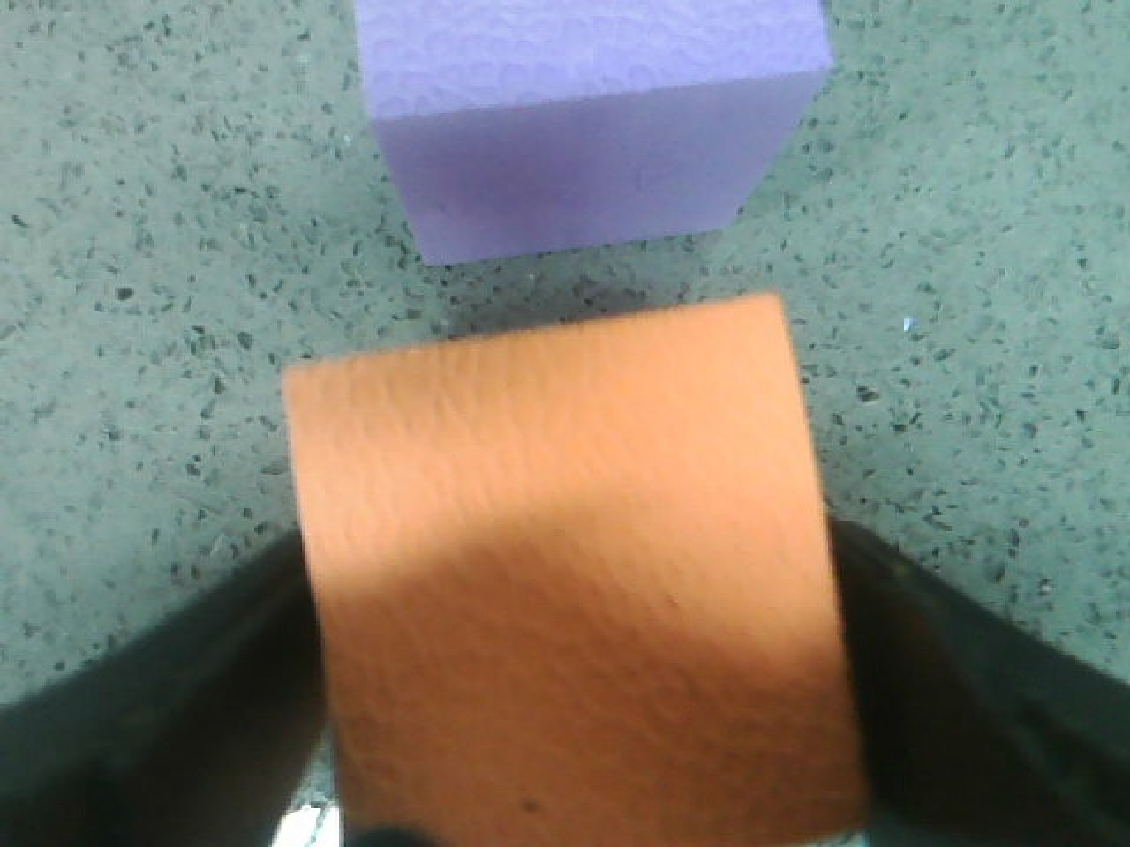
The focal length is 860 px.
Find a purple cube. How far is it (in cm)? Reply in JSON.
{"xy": [542, 124], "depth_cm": 11.3}
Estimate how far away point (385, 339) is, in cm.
16.2
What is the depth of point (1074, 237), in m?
0.171
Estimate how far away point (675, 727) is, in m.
0.093
